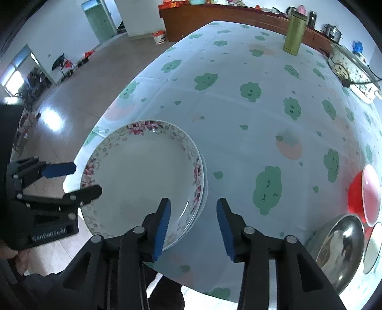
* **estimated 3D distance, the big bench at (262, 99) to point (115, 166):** 28.6 cm.
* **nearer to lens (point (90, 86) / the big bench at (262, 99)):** The big bench at (262, 99).
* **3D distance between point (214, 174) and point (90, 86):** 288.7 cm.
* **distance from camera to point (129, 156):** 20.7 cm.
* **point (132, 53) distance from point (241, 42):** 281.1 cm.
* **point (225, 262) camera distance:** 15.4 cm.
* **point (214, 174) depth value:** 20.1 cm.
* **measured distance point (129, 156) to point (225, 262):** 20.1 cm.
